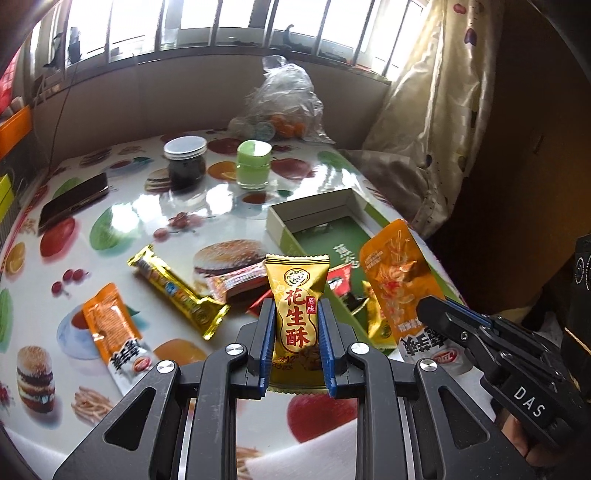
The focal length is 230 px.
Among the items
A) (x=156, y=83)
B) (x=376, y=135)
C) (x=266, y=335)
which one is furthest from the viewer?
(x=376, y=135)

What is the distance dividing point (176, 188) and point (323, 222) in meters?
0.234

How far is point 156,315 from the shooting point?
189mm

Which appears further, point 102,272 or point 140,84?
point 140,84

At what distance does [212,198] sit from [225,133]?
0.262 metres

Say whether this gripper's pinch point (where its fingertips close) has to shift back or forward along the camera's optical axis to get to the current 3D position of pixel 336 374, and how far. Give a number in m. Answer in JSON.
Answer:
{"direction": "back", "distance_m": 0.061}

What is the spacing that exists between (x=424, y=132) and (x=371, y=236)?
501 millimetres

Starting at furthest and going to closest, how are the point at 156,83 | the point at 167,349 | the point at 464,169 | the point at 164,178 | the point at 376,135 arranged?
1. the point at 376,135
2. the point at 464,169
3. the point at 156,83
4. the point at 164,178
5. the point at 167,349

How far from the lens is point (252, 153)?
305 millimetres

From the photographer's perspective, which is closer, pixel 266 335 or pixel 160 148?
pixel 266 335

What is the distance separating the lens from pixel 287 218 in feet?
0.988

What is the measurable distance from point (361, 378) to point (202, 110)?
613 millimetres

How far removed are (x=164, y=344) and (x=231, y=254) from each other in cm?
12.7

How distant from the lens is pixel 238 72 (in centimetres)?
42.9

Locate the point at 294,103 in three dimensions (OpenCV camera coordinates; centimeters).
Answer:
(0.2, -30.5, 41.1)

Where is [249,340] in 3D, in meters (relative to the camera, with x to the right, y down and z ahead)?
(-0.018, 0.038, 0.085)

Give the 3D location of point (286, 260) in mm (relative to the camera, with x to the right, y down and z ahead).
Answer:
(-4, 8, 134)

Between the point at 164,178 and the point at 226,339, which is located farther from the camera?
the point at 164,178

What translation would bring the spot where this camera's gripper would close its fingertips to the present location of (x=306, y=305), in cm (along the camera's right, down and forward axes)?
(0.7, -0.6, -1.8)

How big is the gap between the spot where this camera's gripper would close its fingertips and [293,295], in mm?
18

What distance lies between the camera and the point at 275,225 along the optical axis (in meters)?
0.265

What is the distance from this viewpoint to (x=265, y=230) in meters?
0.293

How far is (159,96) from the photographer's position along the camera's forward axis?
38.7 cm

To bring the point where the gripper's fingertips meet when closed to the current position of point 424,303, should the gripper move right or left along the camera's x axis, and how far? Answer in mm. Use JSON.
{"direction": "right", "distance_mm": 82}

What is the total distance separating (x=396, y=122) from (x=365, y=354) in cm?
78.4

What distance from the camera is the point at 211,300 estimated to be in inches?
7.80

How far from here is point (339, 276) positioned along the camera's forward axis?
0.800 feet
